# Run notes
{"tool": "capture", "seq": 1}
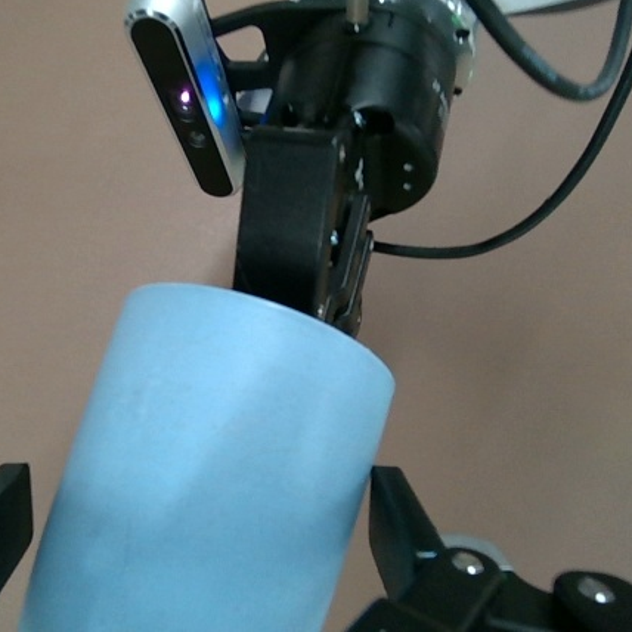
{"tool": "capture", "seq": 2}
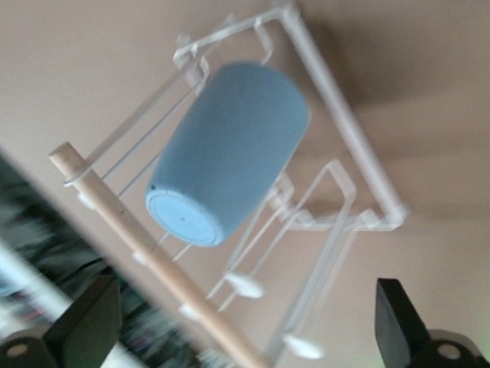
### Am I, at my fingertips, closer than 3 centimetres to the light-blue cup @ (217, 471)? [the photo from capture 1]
No

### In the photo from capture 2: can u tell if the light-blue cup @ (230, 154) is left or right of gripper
Left

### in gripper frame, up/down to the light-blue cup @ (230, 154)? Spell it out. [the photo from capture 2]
Five centimetres up

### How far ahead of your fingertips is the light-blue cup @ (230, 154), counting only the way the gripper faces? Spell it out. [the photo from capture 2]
Eight centimetres

